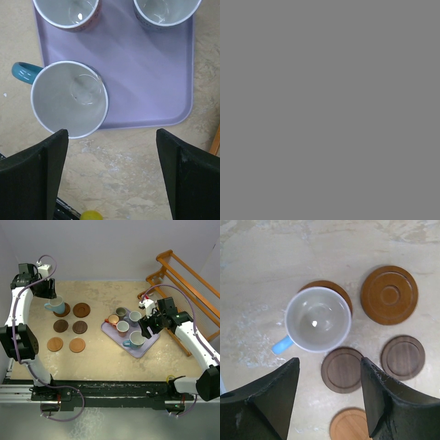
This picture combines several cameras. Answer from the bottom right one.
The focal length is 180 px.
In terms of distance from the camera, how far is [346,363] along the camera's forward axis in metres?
0.339

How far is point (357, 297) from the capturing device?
13.15 inches

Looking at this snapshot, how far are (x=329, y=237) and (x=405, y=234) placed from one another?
14.3 centimetres

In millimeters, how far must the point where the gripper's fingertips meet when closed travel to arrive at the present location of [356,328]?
199

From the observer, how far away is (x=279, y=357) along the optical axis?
34.0cm

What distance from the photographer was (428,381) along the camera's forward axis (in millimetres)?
352

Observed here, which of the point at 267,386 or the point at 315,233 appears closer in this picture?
the point at 267,386

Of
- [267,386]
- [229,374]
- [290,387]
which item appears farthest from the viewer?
[229,374]

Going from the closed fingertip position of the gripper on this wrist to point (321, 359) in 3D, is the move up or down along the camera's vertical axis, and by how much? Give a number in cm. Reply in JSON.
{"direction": "down", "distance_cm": 2.9}

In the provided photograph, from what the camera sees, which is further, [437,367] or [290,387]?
[437,367]

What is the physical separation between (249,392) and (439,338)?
36.8 cm

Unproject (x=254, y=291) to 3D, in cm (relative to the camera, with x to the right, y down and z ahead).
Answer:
(-13.6, -6.9, 32.9)

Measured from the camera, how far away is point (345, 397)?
13.77 inches

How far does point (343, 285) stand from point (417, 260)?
0.150 metres

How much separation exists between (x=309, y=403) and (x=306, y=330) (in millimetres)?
155

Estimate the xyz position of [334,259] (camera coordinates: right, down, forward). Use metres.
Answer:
(0.008, -0.130, 0.327)

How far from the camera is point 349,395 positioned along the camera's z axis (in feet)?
1.147

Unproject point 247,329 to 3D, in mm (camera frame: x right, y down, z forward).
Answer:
(-151, -1, 334)

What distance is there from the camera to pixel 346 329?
0.228 m

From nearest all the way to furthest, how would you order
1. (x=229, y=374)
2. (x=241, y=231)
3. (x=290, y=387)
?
1. (x=290, y=387)
2. (x=241, y=231)
3. (x=229, y=374)

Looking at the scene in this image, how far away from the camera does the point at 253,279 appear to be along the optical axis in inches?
12.87

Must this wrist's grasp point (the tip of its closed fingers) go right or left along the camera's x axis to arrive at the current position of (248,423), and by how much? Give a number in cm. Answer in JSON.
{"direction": "left", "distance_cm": 2.9}

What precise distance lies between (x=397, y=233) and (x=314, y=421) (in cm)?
39.6

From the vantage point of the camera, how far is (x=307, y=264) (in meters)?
0.327

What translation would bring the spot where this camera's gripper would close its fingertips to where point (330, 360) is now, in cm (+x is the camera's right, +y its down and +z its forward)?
(0.2, 3.2, 19.0)

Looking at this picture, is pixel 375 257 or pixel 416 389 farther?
pixel 416 389
